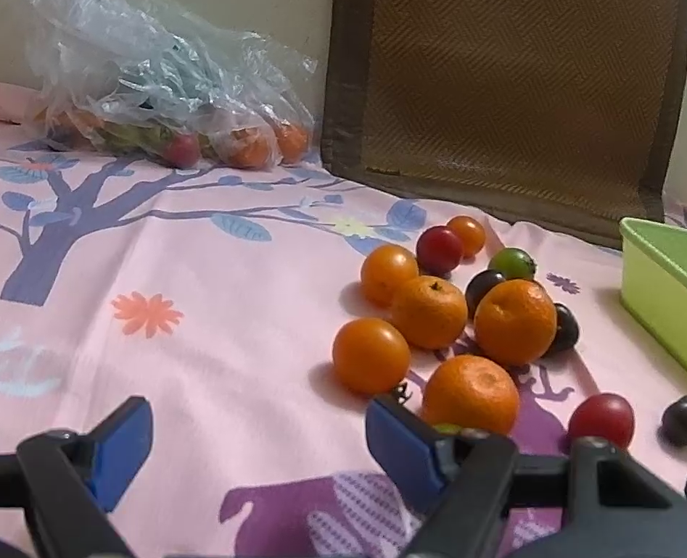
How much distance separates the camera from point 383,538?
0.16m

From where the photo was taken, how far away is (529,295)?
0.25 meters

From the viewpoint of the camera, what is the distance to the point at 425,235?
320mm

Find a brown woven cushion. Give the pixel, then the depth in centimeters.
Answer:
[508, 45], 45.6 centimeters

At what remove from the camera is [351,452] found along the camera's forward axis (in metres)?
0.19

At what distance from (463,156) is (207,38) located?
261 millimetres

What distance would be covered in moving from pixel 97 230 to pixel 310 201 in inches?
6.27

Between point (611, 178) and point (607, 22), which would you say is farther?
point (611, 178)

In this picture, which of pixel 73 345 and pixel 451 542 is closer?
pixel 451 542

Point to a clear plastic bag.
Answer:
(153, 88)

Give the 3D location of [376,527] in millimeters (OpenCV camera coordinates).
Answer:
(12, 80, 161)

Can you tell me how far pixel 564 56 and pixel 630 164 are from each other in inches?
5.67

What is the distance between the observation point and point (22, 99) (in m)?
0.41

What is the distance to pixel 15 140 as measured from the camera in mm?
376

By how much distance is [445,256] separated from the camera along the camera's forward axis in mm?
317

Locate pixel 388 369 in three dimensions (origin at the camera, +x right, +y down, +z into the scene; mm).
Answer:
(18, 35, 208)

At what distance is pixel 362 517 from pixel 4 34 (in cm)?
53.6

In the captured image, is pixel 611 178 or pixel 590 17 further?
pixel 611 178

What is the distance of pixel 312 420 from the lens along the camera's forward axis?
19.6 centimetres
